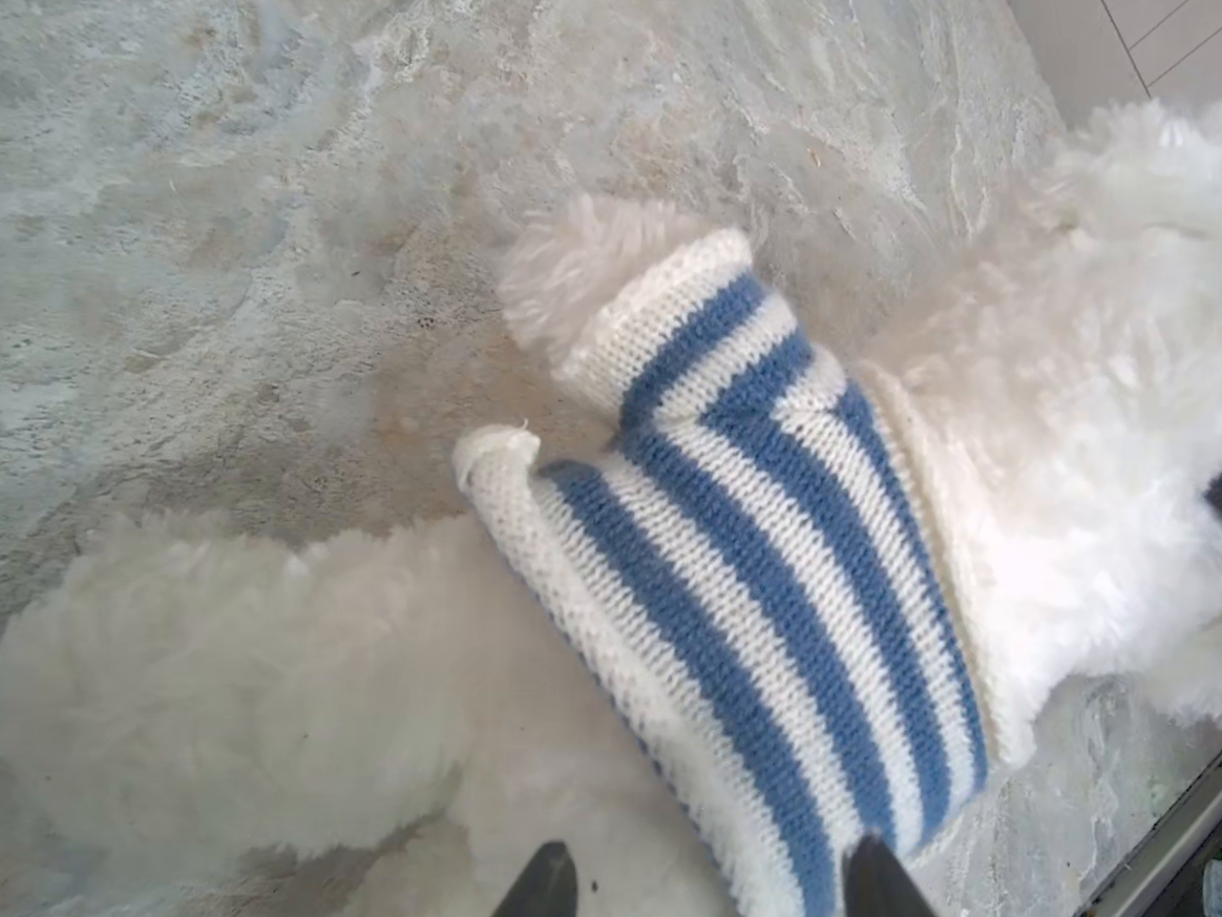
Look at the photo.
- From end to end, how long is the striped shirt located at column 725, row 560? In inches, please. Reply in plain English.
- The longest side of the striped shirt located at column 725, row 560 is approximately 4.3 inches.
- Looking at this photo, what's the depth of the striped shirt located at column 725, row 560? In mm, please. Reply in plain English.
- The camera sees the striped shirt located at column 725, row 560 at a depth of 115 millimeters.
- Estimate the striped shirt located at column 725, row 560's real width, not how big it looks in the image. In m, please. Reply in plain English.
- The striped shirt located at column 725, row 560 has a width of 0.063 meters.
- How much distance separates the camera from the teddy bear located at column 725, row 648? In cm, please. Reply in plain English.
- The teddy bear located at column 725, row 648 is at a depth of 11.2 centimeters.
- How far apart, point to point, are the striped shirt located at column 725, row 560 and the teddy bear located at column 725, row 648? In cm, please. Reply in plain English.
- Taking depth into account, the striped shirt located at column 725, row 560 and the teddy bear located at column 725, row 648 are 1.3 centimeters apart.
